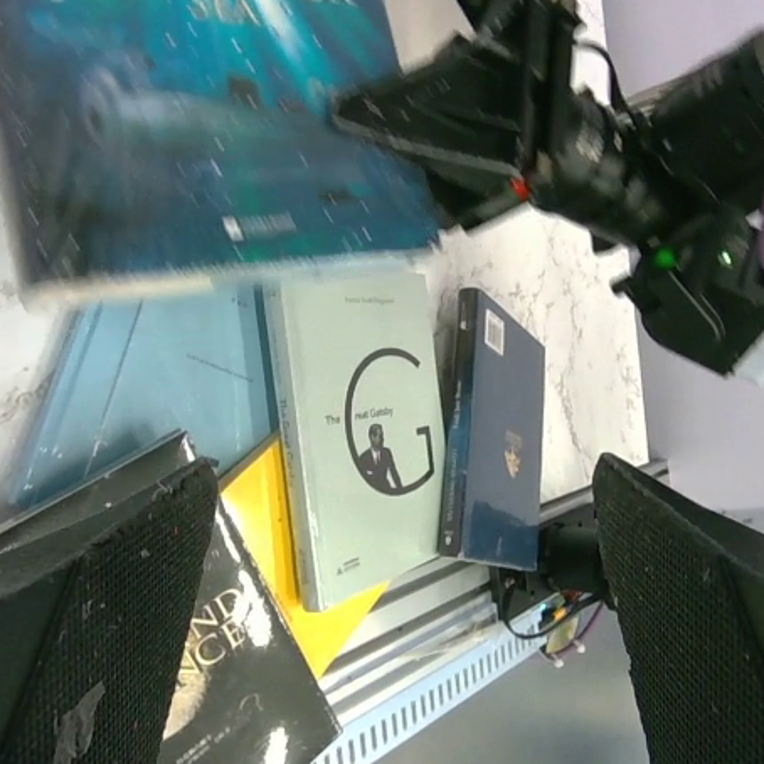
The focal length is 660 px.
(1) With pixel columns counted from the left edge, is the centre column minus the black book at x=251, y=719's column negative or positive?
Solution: positive
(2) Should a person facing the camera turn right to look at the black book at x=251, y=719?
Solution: yes
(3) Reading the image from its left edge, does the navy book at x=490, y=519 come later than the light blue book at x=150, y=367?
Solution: yes
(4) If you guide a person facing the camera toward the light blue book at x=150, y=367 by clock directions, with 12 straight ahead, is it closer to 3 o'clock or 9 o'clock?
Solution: 3 o'clock
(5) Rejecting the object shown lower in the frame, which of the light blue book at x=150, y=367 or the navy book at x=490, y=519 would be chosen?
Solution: the light blue book
